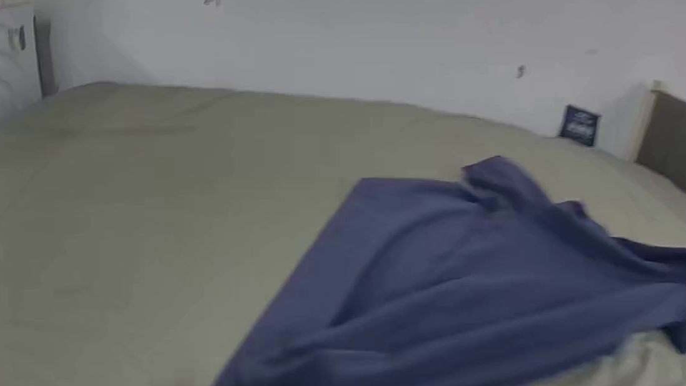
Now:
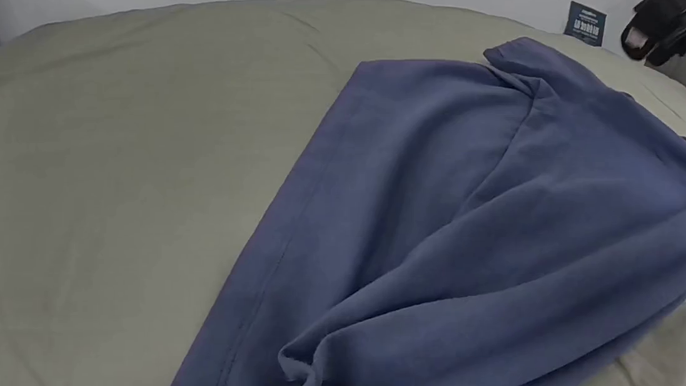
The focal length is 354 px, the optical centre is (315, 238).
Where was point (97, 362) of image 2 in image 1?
[176, 354]
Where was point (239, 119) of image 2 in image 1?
[270, 216]
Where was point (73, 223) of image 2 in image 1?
[155, 270]
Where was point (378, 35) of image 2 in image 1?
[382, 147]
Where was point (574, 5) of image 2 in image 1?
[569, 108]
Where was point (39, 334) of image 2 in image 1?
[134, 335]
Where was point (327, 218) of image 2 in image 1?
[321, 290]
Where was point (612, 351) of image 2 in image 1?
out of view
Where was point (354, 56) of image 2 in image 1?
[359, 171]
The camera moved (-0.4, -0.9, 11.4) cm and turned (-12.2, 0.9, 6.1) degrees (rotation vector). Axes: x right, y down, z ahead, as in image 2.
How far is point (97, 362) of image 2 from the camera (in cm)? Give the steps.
In image 1: (176, 354)
Lens distortion: too large to triangulate
Depth by eye ~ 12.1 cm
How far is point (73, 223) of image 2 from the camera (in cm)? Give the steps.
In image 1: (155, 270)
Lens distortion: too large to triangulate
Depth by eye ~ 17.3 cm
